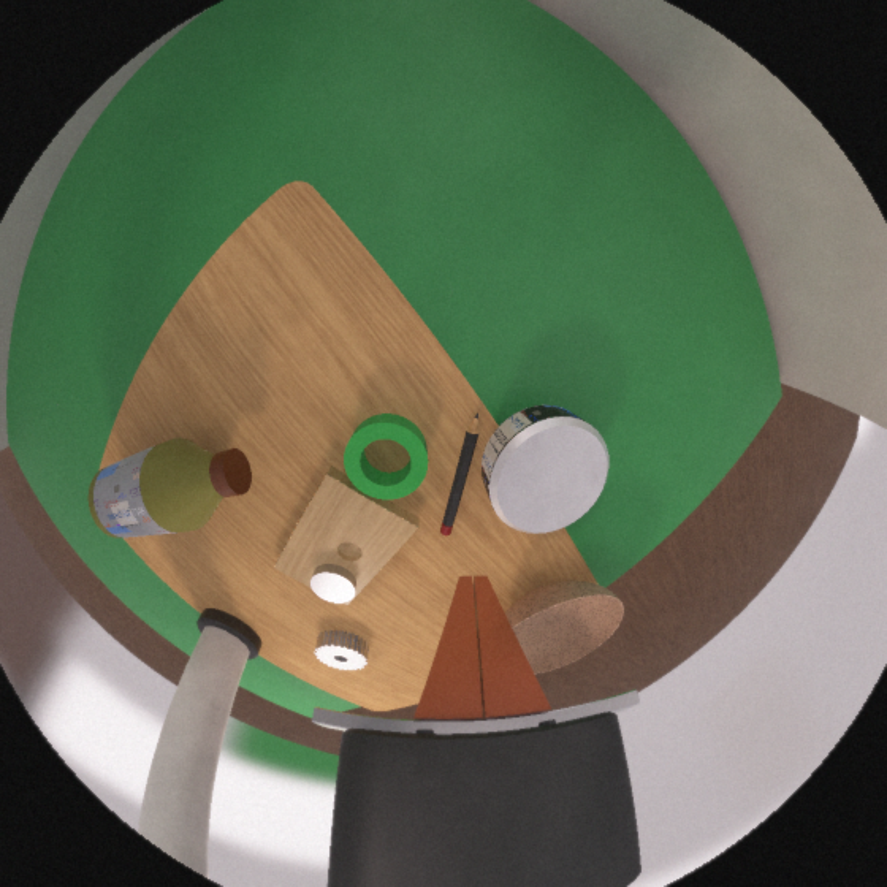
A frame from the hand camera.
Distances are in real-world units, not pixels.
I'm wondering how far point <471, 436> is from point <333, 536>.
12.5 centimeters
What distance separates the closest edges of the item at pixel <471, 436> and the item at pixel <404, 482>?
2.1 centimeters
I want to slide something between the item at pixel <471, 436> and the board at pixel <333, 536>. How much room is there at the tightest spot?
1.7 centimeters
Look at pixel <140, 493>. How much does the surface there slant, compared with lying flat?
22°
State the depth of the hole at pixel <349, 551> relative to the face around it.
0.5 centimeters
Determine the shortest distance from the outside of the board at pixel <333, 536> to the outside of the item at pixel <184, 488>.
4.4 centimeters
